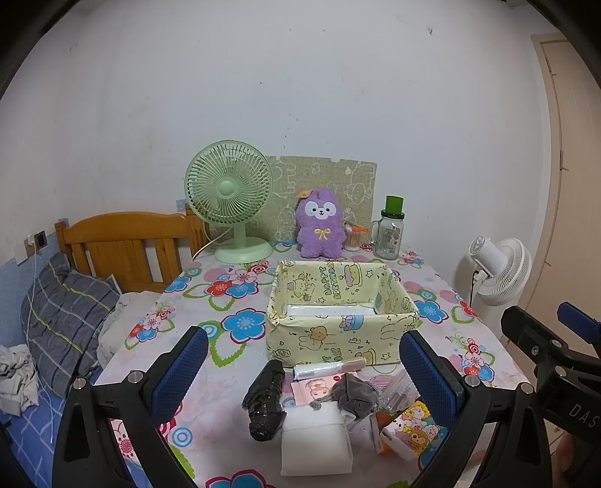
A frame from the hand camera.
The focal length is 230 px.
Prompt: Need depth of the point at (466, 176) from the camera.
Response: 69.0 centimeters

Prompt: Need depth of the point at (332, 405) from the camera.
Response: 22.0 centimeters

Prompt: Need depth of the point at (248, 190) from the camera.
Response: 51.1 centimeters

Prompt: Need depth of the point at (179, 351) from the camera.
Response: 8.0 centimeters

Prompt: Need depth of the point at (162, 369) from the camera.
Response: 6.7 centimeters

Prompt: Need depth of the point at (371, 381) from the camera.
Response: 28.2 centimeters

